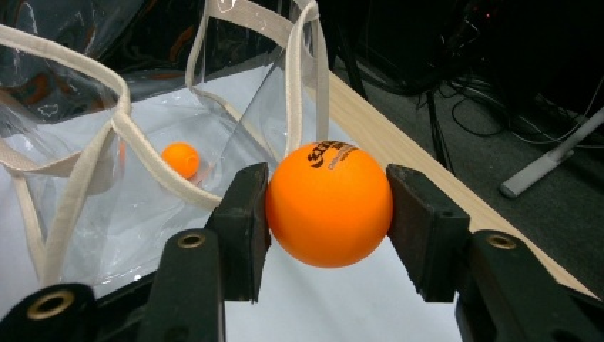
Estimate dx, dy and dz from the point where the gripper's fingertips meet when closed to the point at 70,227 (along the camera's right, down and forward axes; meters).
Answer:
(-0.141, 0.026, 0.063)

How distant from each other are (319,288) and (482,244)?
24.2 cm

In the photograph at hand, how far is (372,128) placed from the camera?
46.9 cm

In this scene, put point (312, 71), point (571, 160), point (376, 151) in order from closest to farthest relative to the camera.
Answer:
point (312, 71), point (376, 151), point (571, 160)

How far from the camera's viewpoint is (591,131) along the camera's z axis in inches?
48.46

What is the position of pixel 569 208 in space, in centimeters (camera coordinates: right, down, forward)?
(107.0, 15.3, 122.8)

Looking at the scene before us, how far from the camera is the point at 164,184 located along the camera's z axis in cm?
13.5

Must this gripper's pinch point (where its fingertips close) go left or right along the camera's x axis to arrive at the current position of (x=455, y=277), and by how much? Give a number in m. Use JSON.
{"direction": "right", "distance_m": 0.027}

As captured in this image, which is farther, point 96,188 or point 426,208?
point 96,188

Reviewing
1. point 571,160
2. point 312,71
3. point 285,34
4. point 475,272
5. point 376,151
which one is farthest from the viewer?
point 571,160

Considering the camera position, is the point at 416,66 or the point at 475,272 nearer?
the point at 475,272

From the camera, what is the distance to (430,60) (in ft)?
4.943

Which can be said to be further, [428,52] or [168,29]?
[428,52]

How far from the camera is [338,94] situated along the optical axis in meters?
0.513

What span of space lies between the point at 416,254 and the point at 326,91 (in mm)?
185

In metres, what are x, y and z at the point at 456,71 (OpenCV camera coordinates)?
(0.852, -0.541, 1.692)

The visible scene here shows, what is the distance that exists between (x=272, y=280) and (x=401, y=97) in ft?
4.872

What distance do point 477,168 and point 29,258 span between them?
1.449 meters

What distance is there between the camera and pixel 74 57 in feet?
0.572

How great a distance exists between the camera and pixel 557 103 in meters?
1.561

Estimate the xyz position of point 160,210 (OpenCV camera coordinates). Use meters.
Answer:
(-0.147, 0.041, 0.321)

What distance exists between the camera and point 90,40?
0.273 m

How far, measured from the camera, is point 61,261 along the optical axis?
0.189 meters

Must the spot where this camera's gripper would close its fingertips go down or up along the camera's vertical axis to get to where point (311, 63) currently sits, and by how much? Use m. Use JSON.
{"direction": "up", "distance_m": 0.085}

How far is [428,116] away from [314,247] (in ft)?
5.203

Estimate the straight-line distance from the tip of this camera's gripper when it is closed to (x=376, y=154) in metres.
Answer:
0.337

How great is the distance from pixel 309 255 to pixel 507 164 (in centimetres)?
155.7
